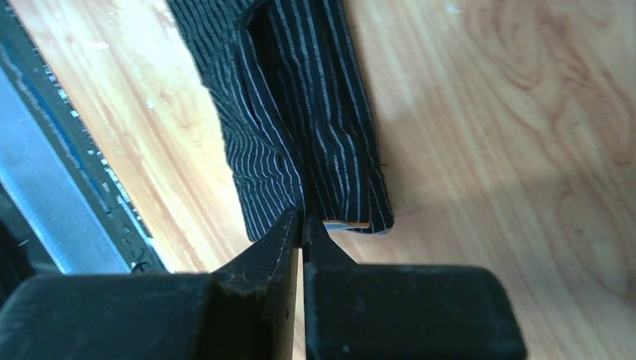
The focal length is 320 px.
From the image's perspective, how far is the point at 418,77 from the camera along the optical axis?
0.423ft

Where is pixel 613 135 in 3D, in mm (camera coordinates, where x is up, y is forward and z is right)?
(14, 102, 96)

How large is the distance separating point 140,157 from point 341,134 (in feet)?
0.745

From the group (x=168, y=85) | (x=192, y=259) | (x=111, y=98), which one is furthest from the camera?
(x=192, y=259)

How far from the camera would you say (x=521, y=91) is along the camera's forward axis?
0.112 metres

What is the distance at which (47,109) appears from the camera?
1.231ft

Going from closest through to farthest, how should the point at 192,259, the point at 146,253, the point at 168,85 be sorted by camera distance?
the point at 168,85 < the point at 192,259 < the point at 146,253

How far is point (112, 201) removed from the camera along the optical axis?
1.238 ft

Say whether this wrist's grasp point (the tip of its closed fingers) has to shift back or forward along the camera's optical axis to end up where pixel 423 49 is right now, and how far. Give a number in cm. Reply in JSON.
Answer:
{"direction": "back", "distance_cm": 2.5}

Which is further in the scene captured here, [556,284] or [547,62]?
[556,284]

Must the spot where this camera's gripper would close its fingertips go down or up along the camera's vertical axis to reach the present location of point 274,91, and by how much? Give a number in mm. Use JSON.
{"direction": "up", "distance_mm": 59}

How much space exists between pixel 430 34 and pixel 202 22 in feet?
0.390

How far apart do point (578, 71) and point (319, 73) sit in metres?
0.092

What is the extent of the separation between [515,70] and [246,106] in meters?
0.114

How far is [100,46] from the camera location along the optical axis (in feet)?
0.844

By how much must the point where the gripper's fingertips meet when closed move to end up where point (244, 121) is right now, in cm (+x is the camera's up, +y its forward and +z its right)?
(4.8, 2.1, -3.2)

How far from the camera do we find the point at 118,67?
0.254 m

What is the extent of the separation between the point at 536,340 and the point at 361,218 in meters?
0.098

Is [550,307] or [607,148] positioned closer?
[607,148]

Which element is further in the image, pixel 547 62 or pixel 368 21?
pixel 368 21

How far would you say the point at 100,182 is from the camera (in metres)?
0.374

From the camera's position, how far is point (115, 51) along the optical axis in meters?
0.248

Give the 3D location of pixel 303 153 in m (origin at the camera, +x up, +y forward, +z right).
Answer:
(0.012, 0.153, -0.005)

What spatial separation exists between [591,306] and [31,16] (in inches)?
18.49

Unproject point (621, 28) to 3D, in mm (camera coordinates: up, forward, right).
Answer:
(43, 92, 88)

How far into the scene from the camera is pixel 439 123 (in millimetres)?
132

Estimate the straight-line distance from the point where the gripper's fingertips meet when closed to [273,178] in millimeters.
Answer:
32
